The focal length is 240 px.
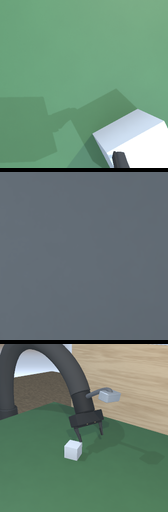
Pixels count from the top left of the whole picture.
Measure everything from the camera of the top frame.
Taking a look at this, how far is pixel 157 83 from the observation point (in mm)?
198

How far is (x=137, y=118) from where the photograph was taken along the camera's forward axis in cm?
17.8

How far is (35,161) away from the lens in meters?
0.18

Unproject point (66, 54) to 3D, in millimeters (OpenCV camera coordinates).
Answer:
(-14, -23, 183)

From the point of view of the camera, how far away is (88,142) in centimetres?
19.2

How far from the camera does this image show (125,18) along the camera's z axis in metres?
0.19

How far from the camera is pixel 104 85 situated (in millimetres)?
190

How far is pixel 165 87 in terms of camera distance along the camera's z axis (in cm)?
20.0

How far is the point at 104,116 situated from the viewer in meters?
0.19

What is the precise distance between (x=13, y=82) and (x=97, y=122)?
0.07 m

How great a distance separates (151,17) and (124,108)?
0.07 metres

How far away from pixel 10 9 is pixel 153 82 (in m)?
0.12

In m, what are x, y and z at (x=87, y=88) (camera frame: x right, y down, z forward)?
(0.003, 0.003, 0.188)
